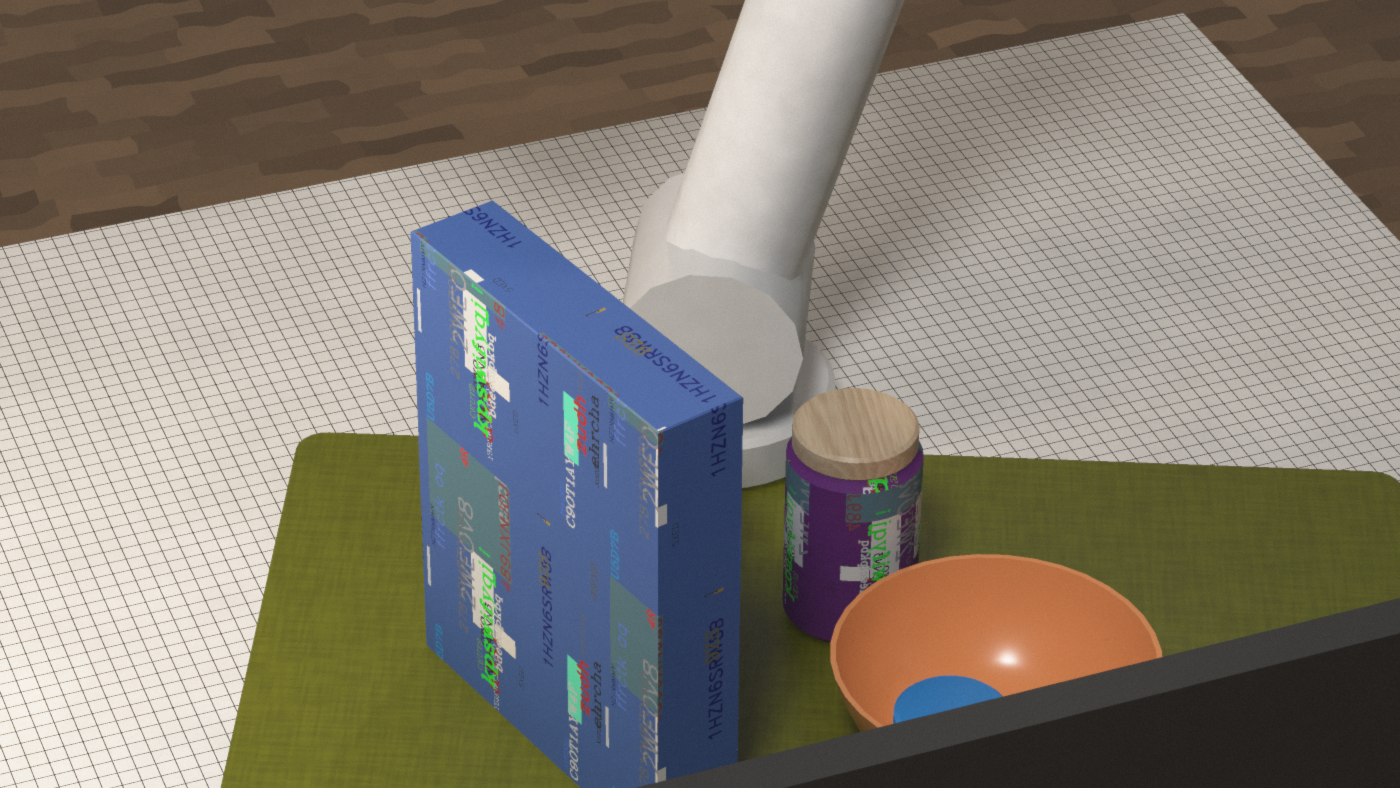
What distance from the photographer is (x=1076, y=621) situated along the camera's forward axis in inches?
89.09

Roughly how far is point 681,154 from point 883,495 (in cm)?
52.6

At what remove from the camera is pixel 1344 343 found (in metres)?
2.55

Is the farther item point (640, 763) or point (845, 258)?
point (845, 258)

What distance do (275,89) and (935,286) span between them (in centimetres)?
195.1

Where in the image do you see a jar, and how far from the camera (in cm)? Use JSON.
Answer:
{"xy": [848, 502], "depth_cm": 224.4}

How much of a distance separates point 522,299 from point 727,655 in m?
0.21

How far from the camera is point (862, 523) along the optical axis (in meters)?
2.25

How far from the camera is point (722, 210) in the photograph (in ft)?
7.69

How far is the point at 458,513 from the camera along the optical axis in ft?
7.27

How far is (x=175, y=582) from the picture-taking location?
234.9cm

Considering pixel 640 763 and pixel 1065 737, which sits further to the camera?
pixel 640 763

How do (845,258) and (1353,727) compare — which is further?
(845,258)

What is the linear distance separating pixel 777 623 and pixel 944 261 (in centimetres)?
37.6

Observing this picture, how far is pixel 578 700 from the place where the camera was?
2175 mm

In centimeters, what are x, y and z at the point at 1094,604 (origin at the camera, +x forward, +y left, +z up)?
(225.5, -21.0, -11.2)

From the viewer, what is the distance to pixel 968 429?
2472 mm

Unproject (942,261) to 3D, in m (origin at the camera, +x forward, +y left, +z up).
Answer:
(2.617, -0.150, 0.082)
